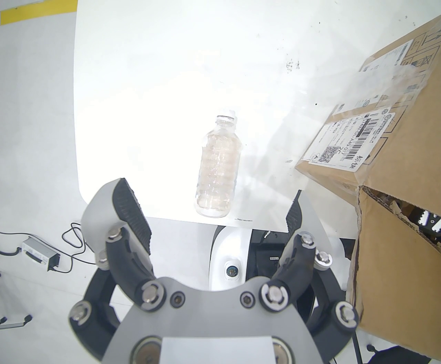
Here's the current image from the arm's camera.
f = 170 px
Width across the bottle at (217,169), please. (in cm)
My estimate is 6.5 centimetres.
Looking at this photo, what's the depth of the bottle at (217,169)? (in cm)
Approximately 27.1 centimetres.
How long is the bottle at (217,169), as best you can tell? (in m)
I'd guess 0.201 metres.
